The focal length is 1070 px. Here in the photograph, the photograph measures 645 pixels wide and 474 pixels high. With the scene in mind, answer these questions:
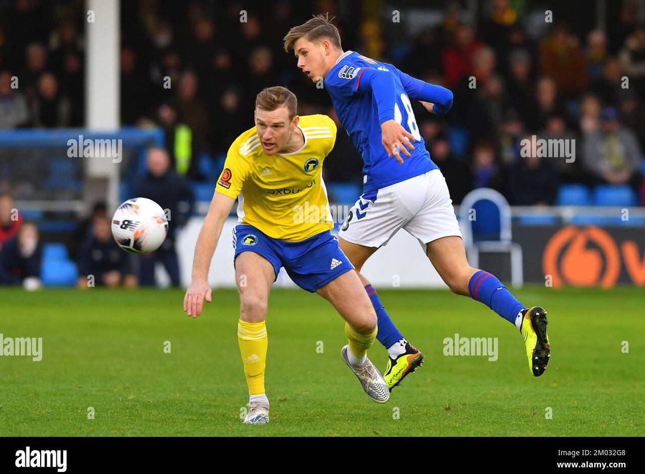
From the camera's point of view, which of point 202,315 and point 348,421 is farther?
point 202,315

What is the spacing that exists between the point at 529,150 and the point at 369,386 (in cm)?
1157

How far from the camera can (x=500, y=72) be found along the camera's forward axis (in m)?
19.1

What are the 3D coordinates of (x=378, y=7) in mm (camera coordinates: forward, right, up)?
(21636, 1132, 4617)

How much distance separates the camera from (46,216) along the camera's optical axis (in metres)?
15.8

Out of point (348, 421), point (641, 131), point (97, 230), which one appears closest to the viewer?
point (348, 421)

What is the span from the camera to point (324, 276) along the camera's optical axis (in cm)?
616

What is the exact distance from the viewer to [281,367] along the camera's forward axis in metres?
8.11

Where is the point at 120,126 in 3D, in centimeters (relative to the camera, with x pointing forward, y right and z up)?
(1861, -351, 191)

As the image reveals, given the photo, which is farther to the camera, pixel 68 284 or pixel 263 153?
pixel 68 284

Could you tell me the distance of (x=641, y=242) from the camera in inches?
620

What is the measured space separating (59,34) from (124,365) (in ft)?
39.8

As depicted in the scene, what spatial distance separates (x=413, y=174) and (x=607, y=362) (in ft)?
9.34

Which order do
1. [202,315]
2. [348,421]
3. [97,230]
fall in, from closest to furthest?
1. [348,421]
2. [202,315]
3. [97,230]

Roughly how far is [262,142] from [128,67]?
43.2ft

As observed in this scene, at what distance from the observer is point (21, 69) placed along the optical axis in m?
18.4

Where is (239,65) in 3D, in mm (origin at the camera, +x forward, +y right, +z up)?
(17909, -1379, 2864)

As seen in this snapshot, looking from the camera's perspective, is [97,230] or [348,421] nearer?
[348,421]

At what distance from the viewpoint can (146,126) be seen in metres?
17.4

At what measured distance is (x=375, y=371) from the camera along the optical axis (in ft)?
21.5

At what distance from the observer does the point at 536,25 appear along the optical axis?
854 inches

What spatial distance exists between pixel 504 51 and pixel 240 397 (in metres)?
14.1

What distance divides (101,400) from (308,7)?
14.8 m
